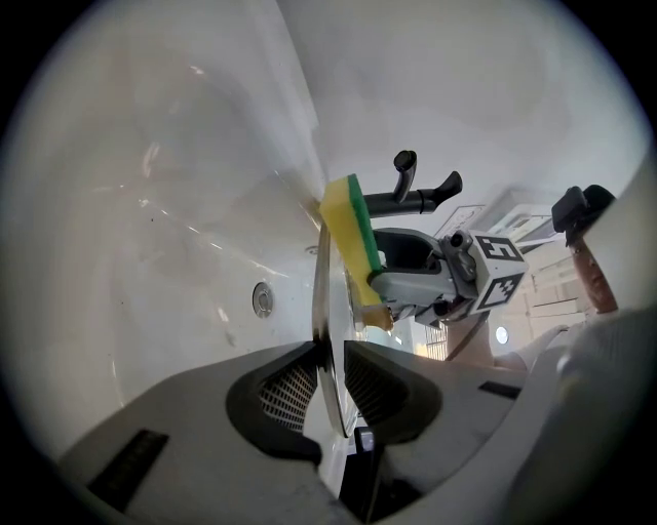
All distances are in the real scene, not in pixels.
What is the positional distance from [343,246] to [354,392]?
112 millimetres

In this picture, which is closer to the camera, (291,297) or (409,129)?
(409,129)

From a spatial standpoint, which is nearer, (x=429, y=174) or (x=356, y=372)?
(x=356, y=372)

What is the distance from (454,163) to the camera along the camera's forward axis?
0.238 m

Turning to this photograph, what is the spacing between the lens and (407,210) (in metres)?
0.229

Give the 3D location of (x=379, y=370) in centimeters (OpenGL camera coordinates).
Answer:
(2.4, -5.2, -6.4)

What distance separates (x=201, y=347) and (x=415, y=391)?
18.0cm

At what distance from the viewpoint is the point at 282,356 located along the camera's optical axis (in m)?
0.076

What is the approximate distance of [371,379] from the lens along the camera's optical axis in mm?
70

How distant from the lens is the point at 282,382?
6.1 centimetres

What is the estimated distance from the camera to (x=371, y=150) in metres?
0.218

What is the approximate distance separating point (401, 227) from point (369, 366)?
19.67 inches

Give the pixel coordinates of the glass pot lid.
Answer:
(326,307)

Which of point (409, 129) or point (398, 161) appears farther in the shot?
point (409, 129)

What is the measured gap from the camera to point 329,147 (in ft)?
0.688

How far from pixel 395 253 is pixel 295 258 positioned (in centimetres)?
15.9

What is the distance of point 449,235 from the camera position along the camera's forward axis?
0.556 m

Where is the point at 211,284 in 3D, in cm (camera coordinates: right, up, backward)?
(-13.0, -2.3, -14.6)
